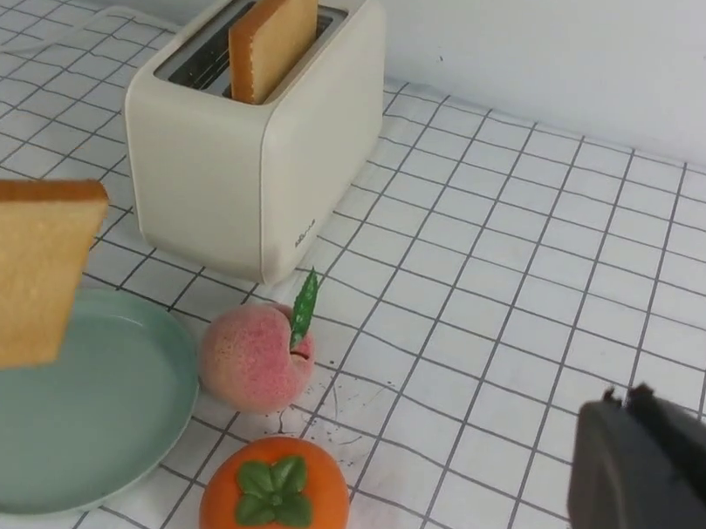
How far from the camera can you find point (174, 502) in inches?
19.58

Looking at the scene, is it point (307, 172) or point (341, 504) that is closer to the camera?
point (341, 504)

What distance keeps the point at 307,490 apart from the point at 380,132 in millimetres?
445

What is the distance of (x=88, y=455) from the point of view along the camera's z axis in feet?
1.67

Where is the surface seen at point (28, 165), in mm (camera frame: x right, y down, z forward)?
(-305, -94, 732)

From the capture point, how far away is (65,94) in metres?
0.82

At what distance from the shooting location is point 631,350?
1.978 feet

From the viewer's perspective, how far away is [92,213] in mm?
411

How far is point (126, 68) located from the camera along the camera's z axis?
2.800 ft

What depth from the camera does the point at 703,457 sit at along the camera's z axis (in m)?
0.09

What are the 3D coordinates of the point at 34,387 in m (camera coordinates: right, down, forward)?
(-0.224, 0.086, 0.547)

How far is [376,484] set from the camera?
51.2 cm

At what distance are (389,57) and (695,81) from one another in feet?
0.98

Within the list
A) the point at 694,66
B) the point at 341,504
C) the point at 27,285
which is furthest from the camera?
the point at 694,66

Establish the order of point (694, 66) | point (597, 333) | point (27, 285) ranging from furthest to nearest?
1. point (694, 66)
2. point (597, 333)
3. point (27, 285)

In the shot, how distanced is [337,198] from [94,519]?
320 millimetres

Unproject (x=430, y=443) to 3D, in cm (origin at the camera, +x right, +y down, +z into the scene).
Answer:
(5.2, 12.1, 53.7)

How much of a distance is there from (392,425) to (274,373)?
9.7cm

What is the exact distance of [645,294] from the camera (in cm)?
64.6

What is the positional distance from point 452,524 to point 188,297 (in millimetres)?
261

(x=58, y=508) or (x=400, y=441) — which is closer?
(x=58, y=508)

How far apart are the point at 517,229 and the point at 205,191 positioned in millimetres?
286
